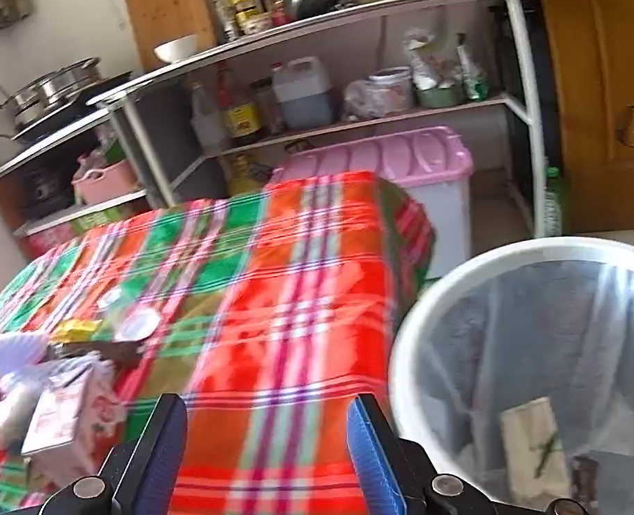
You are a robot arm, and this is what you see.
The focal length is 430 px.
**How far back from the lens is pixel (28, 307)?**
465 millimetres

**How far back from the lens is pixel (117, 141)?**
1123 millimetres

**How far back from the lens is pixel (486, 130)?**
1276 millimetres

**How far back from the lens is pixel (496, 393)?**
324 millimetres

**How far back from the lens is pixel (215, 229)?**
483 millimetres

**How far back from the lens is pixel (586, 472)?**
278 millimetres

